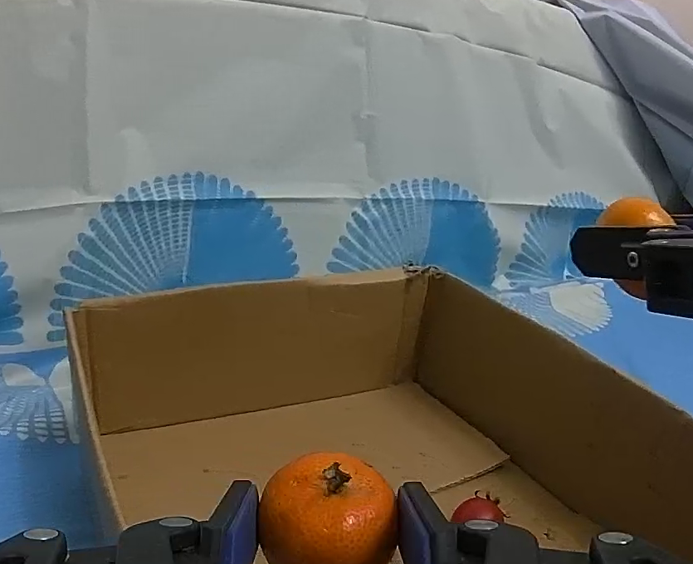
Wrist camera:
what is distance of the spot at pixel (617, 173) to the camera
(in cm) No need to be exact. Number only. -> 96
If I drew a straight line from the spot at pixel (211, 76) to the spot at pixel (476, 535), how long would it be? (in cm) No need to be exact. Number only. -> 59
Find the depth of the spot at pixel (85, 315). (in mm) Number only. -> 370
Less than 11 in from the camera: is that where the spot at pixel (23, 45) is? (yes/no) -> no
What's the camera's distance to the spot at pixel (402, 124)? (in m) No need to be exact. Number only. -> 0.73
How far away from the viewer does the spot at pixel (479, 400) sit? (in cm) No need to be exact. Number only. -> 45
